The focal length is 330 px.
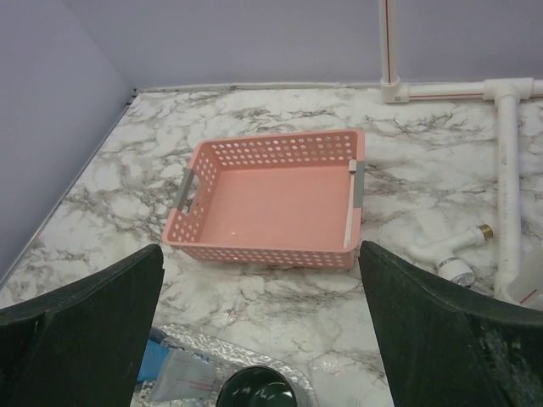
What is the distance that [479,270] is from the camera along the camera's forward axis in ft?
1.41

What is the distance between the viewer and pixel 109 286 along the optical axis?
10.0 cm

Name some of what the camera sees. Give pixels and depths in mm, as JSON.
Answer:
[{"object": "green mug", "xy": [259, 392], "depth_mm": 394}]

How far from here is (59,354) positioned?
7.7 centimetres

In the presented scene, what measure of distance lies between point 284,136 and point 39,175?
62.1 centimetres

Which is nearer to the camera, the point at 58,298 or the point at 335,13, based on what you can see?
the point at 58,298

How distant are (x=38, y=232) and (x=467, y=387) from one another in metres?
0.88

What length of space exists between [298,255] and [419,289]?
1.238ft

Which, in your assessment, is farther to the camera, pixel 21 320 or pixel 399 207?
pixel 399 207

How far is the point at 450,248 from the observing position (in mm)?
438

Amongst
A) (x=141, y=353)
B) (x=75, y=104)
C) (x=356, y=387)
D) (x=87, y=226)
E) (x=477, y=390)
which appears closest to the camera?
(x=477, y=390)

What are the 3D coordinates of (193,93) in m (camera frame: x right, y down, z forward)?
(-0.206, -0.288, 0.851)

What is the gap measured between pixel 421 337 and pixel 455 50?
0.65 metres

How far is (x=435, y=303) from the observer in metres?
0.08

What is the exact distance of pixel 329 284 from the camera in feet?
1.58

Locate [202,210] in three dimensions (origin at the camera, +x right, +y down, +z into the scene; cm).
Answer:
(-12.9, 0.9, 59.8)

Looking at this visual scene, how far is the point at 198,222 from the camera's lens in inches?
23.04

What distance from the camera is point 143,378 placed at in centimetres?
34.0
